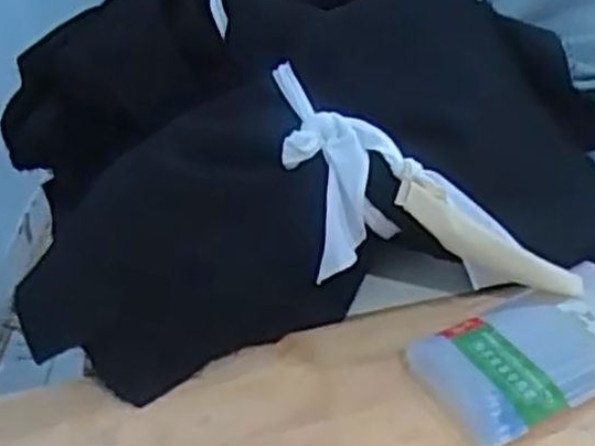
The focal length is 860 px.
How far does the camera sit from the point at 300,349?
64.9 centimetres

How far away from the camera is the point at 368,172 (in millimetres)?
638

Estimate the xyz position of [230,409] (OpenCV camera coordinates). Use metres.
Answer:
(-0.046, 0.129, 0.599)

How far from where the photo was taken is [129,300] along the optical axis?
2.097 ft

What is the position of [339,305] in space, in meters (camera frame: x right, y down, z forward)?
(0.033, 0.064, 0.664)

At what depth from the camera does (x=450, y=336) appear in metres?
0.61

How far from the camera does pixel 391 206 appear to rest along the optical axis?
63.7 centimetres

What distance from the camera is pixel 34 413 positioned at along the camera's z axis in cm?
63.9

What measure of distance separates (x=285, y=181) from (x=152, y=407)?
18.8cm

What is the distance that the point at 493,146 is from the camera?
2.290 ft

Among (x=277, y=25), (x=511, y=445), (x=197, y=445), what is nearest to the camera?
(x=511, y=445)

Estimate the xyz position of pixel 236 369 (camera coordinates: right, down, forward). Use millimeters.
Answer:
(-44, 107, 634)

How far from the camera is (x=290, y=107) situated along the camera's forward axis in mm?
675

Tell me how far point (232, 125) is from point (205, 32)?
162 millimetres

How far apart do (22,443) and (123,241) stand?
15.8 cm

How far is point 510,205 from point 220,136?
237 mm

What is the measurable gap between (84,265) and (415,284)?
0.848ft

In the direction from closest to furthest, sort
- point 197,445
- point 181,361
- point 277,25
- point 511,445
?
point 511,445, point 197,445, point 181,361, point 277,25

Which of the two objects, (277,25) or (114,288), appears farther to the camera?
(277,25)

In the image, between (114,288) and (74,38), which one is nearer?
(114,288)

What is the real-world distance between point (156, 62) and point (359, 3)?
0.20 m

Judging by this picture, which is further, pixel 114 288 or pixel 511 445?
pixel 114 288

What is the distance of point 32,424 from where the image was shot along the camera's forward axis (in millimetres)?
631
